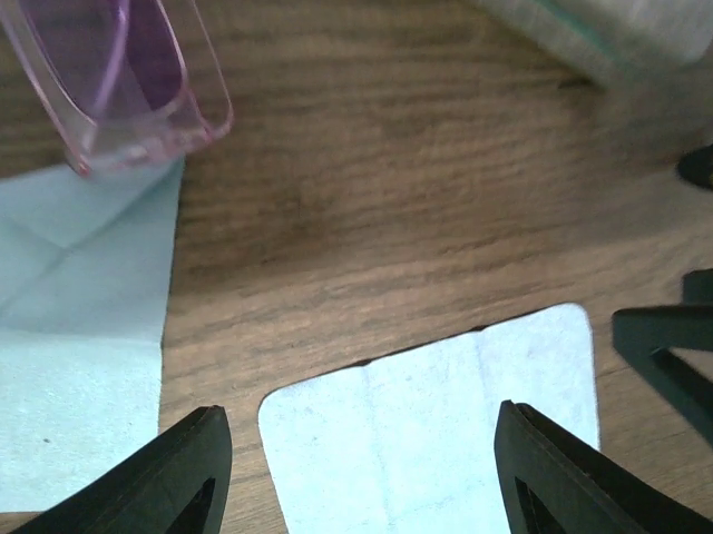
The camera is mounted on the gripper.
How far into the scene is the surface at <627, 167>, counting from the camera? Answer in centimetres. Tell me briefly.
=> The surface at <627, 167> sits 17.8 cm from the camera.
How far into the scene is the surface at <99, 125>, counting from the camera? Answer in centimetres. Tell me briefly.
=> The surface at <99, 125> sits 12.9 cm from the camera.
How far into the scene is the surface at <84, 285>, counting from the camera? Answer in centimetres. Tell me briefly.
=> The surface at <84, 285> sits 13.4 cm from the camera.
